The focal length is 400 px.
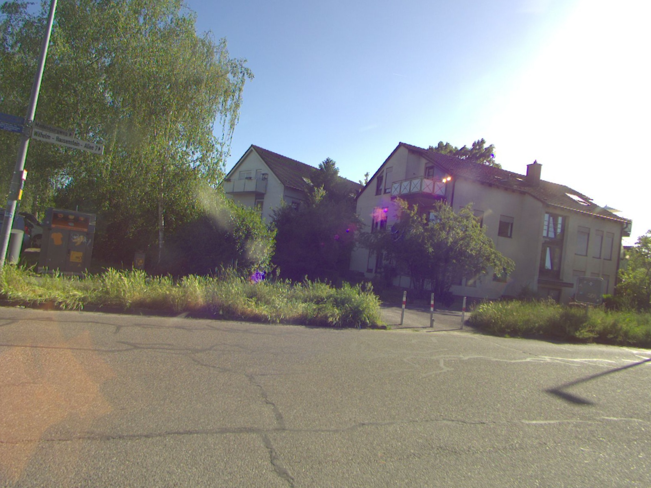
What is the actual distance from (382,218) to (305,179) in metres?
12.5

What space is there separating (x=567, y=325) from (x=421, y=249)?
7.33 m

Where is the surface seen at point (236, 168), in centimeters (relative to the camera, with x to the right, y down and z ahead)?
(-876, -711, 3919)

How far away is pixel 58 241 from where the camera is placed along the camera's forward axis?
10.4 m

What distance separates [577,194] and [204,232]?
30.6 metres

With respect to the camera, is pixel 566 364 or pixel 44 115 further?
pixel 44 115

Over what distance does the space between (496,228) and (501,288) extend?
3684 mm

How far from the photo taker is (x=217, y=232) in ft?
43.8

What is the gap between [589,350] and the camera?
11.7m

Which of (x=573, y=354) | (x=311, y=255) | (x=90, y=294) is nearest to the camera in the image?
(x=90, y=294)

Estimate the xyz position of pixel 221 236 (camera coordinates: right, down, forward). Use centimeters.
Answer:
(-350, -23, 1326)

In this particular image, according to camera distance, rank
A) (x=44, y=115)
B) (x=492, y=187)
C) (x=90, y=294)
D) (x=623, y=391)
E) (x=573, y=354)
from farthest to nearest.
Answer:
(x=492, y=187) > (x=44, y=115) > (x=573, y=354) > (x=90, y=294) > (x=623, y=391)

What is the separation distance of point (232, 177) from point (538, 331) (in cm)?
3243

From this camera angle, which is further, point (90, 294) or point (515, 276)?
point (515, 276)

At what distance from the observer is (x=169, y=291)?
8.62 metres

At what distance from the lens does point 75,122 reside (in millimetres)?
14473

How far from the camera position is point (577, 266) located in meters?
27.1

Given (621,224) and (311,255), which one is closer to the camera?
(311,255)

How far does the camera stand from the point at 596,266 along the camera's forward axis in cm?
2785

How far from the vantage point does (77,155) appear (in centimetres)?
1487

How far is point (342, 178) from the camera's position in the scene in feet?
115

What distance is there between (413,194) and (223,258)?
17170 millimetres

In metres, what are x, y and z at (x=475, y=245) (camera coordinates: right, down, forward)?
(7.41, 0.06, 20.34)
